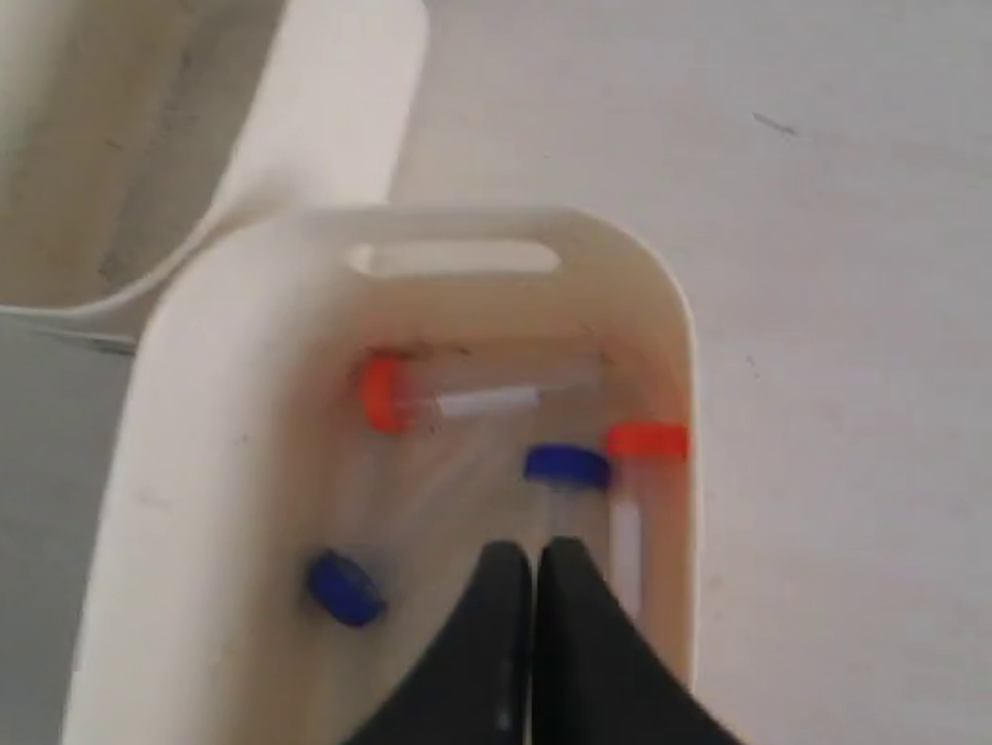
### Fingertips: closer than 200 millimetres to the orange cap at (381, 376)?
nope

### Determine if the end effector, advanced 300 millimetres along its pointing direction, would still be short of the blue cap at (553, 464).
nope

### How far do the fingertips need to slide left or right to match up with the blue cap at (553, 464)? No need to be exact.
right by 8 millimetres

